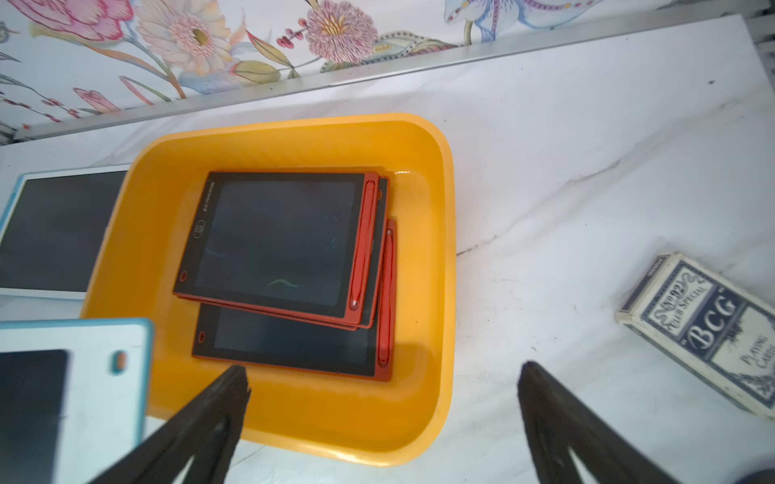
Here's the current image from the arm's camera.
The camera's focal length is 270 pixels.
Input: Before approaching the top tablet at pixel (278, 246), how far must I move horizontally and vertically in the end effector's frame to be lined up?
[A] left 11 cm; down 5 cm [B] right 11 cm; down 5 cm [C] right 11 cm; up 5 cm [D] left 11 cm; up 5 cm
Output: A
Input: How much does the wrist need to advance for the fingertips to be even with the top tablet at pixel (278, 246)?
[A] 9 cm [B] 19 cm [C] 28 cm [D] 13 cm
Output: B
